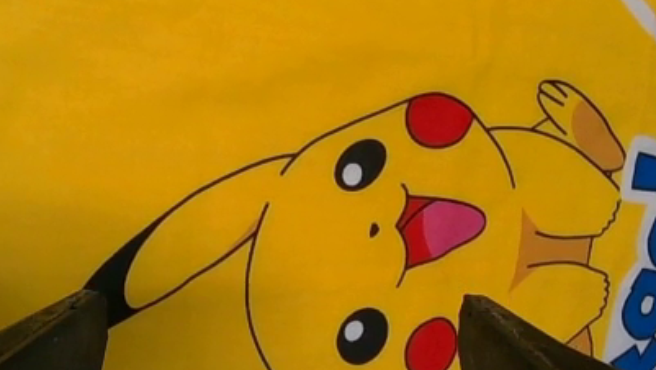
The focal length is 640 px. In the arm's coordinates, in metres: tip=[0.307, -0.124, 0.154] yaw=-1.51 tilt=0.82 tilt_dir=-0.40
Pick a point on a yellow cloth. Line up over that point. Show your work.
Yellow cloth: pixel (76, 30)
Spot straight below the gripper: (154, 226)
Error right in the image: about -0.027 m
Error up in the image: about 0.078 m
Image right, in the arm's axes = (cos(yaw), sin(yaw)) = (cos(-1.51), sin(-1.51)) = (0.061, -0.998)
Image up, in the arm's axes = (-sin(yaw), cos(yaw)) = (0.998, 0.061)
Move = error right * image right + error up * image up = -0.027 * (0.061, -0.998) + 0.078 * (0.998, 0.061) = (0.076, 0.032) m
New position = tip + move = (0.307, -0.124) + (0.076, 0.032) = (0.383, -0.092) m
Distance to move = sqrt(0.076^2 + 0.032^2) = 0.082 m
Lined up before the move (within 0.02 m)? 0.082 >= 0.02, so no
